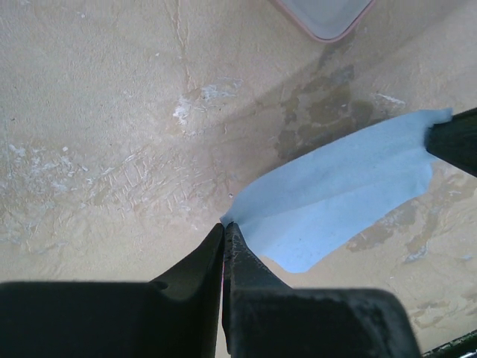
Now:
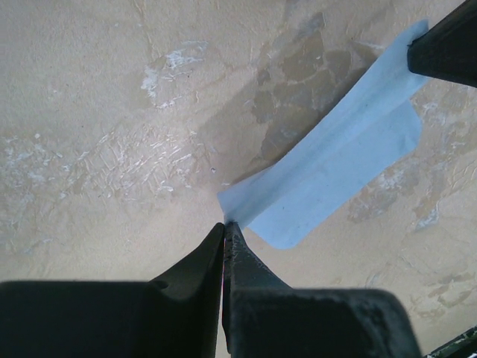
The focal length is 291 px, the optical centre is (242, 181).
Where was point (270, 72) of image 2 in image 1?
[297, 114]
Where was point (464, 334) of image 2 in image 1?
[431, 350]
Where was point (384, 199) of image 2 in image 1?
[382, 234]
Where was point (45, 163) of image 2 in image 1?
[70, 175]
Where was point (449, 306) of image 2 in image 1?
[422, 328]
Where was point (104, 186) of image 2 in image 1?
[125, 200]
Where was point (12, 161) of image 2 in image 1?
[37, 170]
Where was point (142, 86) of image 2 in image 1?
[174, 114]
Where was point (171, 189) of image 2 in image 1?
[188, 208]
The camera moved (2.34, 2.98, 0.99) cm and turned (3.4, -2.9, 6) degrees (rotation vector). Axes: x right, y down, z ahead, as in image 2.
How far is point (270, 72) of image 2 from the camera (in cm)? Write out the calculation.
Match in image 1: (297, 114)
Lens distortion: small
With the camera's turn undone = (297, 114) rotated by (-3.4, 2.9, -6) degrees = (305, 125)
Disparity in y = 125 − 72 = 53 px
Pixels from centre = 125 − 181 = -56 px
Depth = (focal length × move down − pixels from centre × move ahead) / disparity = (291 × 2.98 − (-56) × 0.99) / 53 = (867.18 − (-55.44)) / 53 = 922.62 / 53 = 17.4 cm
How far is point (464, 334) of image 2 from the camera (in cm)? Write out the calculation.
Match in image 1: (431, 350)
Lens distortion: small
With the camera's turn undone = (431, 350) rotated by (-3.4, 2.9, -6) degrees = (479, 358)
Disparity in y = 358 − 334 = 24 px
Pixels from centre = 358 − 181 = 177 px
Depth = (focal length × move down − pixels from centre × move ahead) / disparity = (291 × 2.98 − 177 × 0.99) / 24 = (867.18 − 175.23) / 24 = 691.95 / 24 = 28.8 cm
